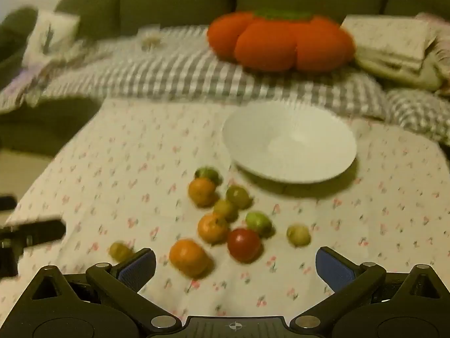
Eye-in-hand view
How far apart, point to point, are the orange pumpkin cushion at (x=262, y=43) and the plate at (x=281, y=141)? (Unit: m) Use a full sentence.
The estimated distance from the plate at (x=281, y=141) to the orange pumpkin cushion at (x=262, y=43) is 0.21 meters.
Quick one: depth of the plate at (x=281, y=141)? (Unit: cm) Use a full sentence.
The range from the camera to the plate at (x=281, y=141) is 41 centimeters.
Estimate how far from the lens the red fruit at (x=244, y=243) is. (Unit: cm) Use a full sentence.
The camera is separated from the red fruit at (x=244, y=243) by 26 centimeters.
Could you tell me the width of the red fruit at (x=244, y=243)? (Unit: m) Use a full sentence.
The span of the red fruit at (x=244, y=243) from edge to edge is 0.04 meters.
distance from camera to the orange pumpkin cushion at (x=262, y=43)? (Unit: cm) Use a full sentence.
The depth of the orange pumpkin cushion at (x=262, y=43) is 43 centimeters.
